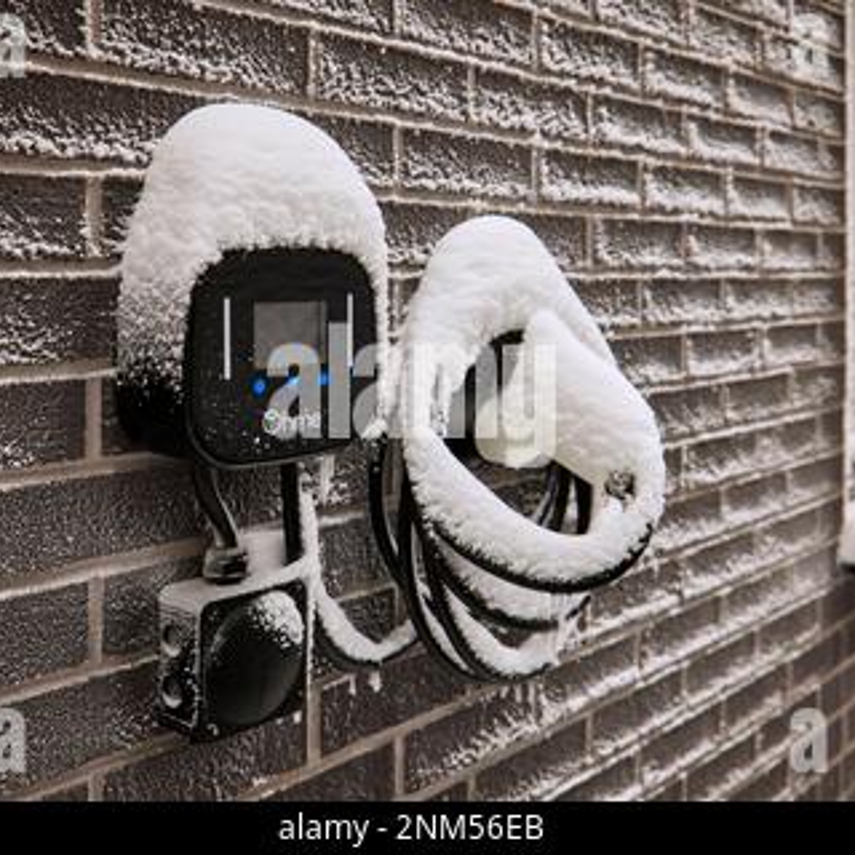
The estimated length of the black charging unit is 1 ft.
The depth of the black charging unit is 4 ft.
